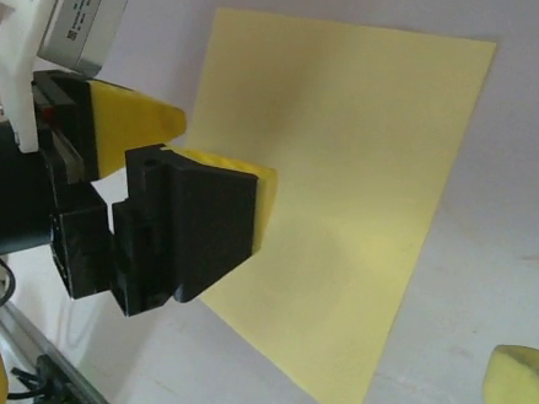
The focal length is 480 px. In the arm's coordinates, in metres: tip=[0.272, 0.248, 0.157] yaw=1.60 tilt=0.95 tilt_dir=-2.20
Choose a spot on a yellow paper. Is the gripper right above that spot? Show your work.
Yellow paper: at (356, 111)
Spot straight below the gripper: (512, 297)
Gap right in the image: about -0.071 m
Gap up in the image: about 0.087 m
Image right, in the arm's axes = (cos(yaw), sin(yaw)) = (cos(1.60), sin(1.60)) = (-0.029, 1.000)
Image up, in the arm's axes = (-sin(yaw), cos(yaw)) = (-1.000, -0.029)
Move = gap right * image right + gap up * image up = -0.071 * (-0.029, 1.000) + 0.087 * (-1.000, -0.029) = (-0.085, -0.074) m
New position = tip + move = (0.272, 0.248) + (-0.085, -0.074) = (0.187, 0.174) m
Distance to move = sqrt((-0.085)^2 + (-0.074)^2) = 0.113 m
Lined up (within 0.02 m)? 0.113 >= 0.02, so no
